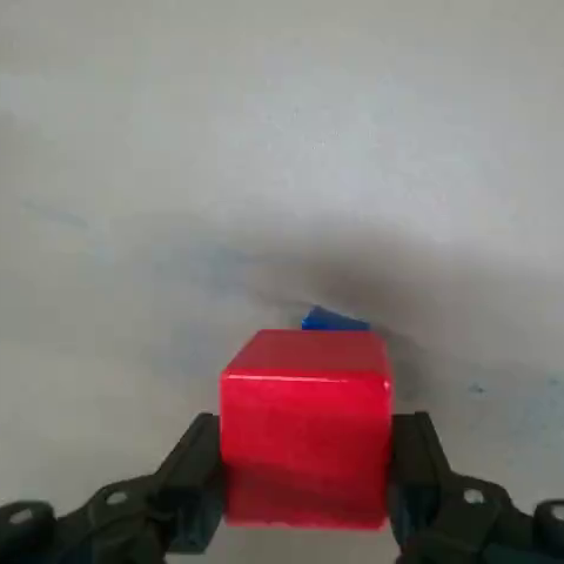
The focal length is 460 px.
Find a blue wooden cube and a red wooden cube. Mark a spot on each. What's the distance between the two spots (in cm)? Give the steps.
Blue wooden cube: pixel (333, 321), depth ≈ 22.5 cm
Red wooden cube: pixel (304, 425), depth ≈ 11.6 cm
Difference in the image plane ≈ 1.9 cm
Depth difference = 22.5 − 11.6 = 10.9 cm
Total distance = √(difference in the image plane² + depth difference²) = √(1.9² + 10.9²) = 11.1 cm
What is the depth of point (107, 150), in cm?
22.7
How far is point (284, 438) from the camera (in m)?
0.12
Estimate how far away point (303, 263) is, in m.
0.23
